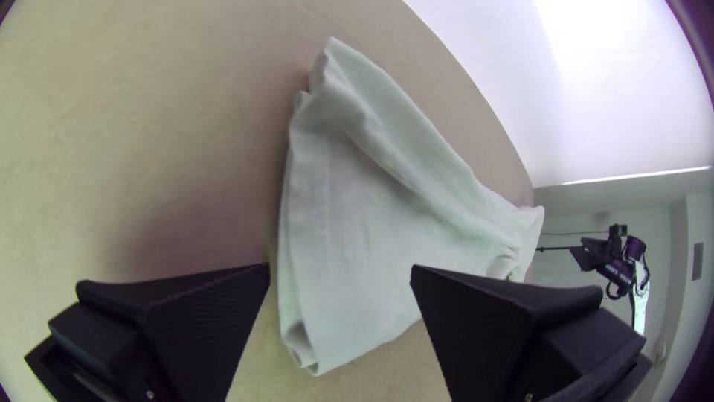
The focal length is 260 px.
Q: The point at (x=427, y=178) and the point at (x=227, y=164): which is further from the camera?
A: the point at (x=427, y=178)
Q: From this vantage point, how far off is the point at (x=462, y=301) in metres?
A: approximately 0.068 metres
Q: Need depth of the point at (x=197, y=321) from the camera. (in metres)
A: approximately 0.054 metres
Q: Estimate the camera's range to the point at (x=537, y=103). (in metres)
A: approximately 0.398 metres
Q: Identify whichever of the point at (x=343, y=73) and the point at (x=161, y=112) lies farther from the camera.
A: the point at (x=343, y=73)
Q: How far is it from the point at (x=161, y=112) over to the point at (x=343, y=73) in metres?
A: approximately 0.094 metres
